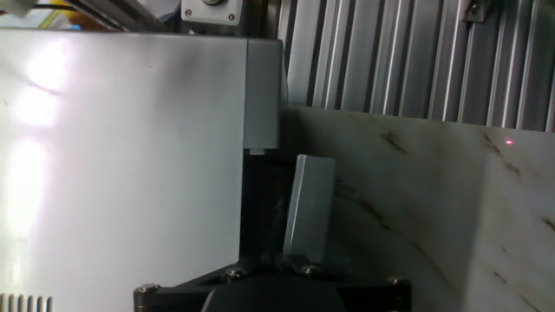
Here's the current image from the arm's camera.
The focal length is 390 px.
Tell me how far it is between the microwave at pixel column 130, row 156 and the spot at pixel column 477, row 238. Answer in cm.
46.4 cm
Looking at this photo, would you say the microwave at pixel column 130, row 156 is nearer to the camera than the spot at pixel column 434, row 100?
yes
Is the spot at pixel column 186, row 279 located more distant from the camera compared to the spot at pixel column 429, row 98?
no
